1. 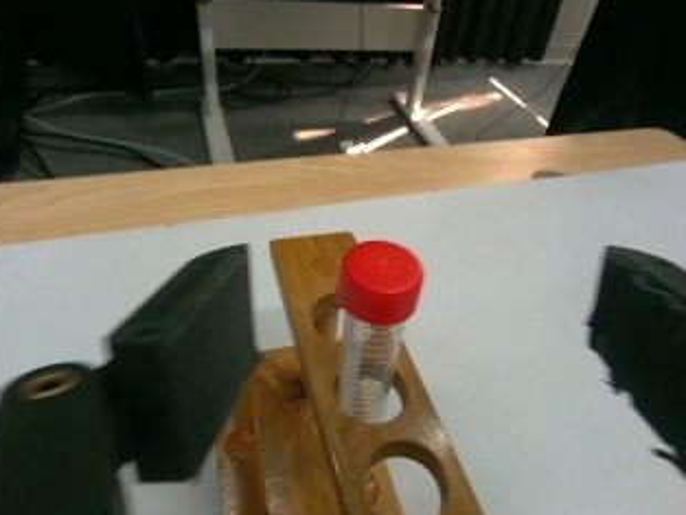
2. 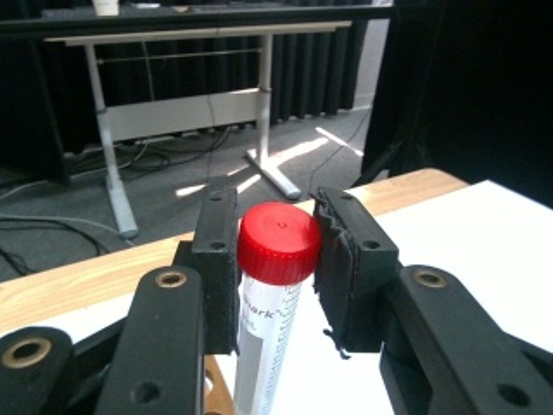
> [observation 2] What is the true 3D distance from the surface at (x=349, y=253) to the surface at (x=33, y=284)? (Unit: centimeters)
~42.7 cm
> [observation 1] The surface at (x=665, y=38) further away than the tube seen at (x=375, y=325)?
Yes
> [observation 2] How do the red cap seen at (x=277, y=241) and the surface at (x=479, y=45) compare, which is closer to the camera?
The red cap seen at (x=277, y=241)
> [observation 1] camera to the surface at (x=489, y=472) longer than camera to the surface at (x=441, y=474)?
Yes
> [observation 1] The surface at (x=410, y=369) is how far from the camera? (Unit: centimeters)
~15.2 cm
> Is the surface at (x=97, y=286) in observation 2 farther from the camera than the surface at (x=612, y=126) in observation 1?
No
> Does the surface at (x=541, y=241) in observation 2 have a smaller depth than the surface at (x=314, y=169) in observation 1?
No
